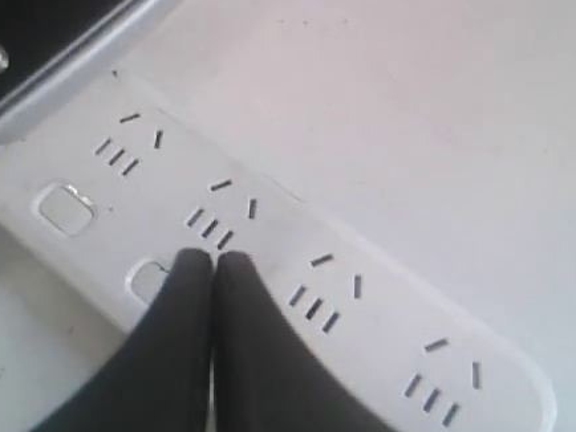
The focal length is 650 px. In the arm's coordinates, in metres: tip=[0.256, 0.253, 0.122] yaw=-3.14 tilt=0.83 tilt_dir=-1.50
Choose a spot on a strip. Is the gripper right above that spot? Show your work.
Strip: pixel (377, 313)
Going straight down, the gripper lands at: (229, 382)
Offset right in the image ≈ 0.047 m
Offset up in the image ≈ 0.018 m
Image right, in the arm's axes = (cos(yaw), sin(yaw)) = (cos(-3.14), sin(-3.14)) = (-1.000, -0.002)
Image up, in the arm's axes = (-sin(yaw), cos(yaw)) = (0.002, -1.000)
Move = offset right × image right + offset up × image up = 0.047 × (-1.000, -0.002) + 0.018 × (0.002, -1.000) = (-0.047, -0.018) m
Goal = tip + move = (0.256, 0.253) + (-0.047, -0.018) = (0.209, 0.235) m
Length of the move = √((-0.047)² + (-0.018)²) = 0.050 m
Lined up (within 0.02 m)? 0.050 ≥ 0.02, so no
